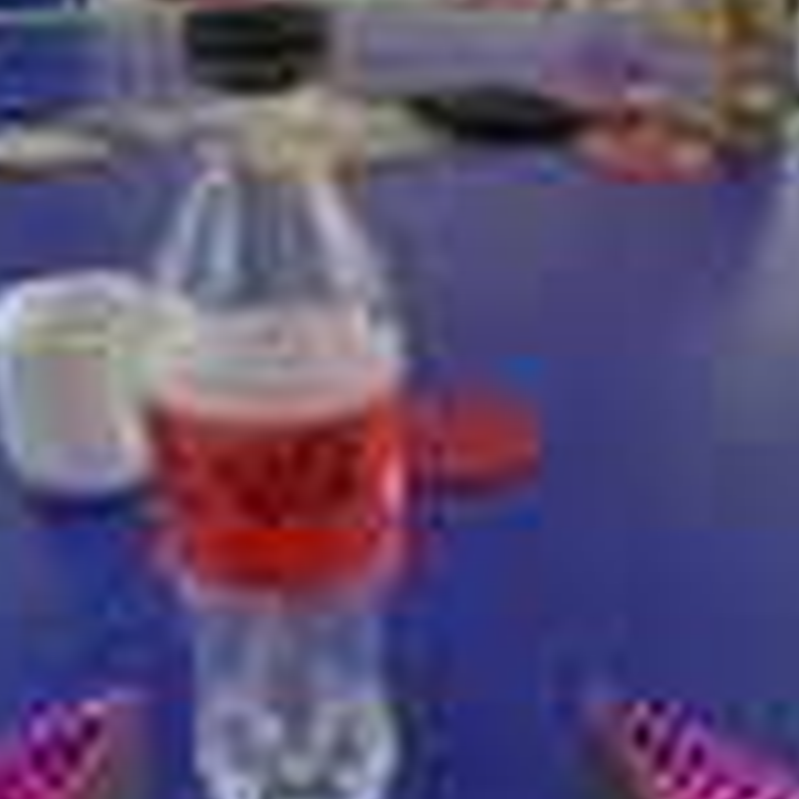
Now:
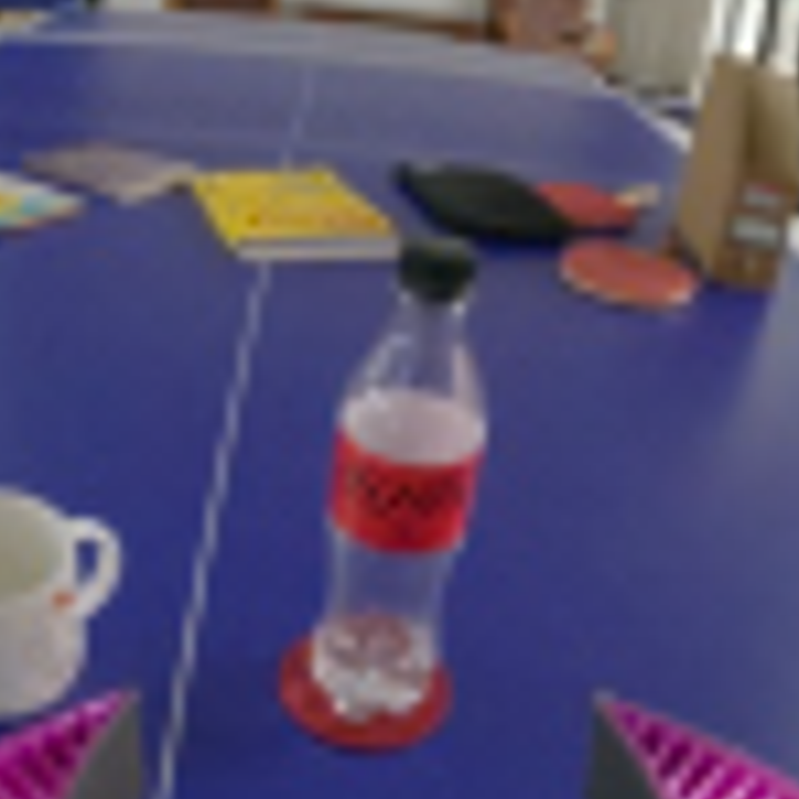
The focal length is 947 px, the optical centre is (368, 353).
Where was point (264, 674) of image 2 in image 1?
hidden
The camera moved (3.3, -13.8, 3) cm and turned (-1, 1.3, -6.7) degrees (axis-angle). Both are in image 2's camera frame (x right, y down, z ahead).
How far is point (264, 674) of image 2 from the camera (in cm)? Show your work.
Same point in image 1: hidden, so can't triangulate
Estimated depth ~ 48.1 cm
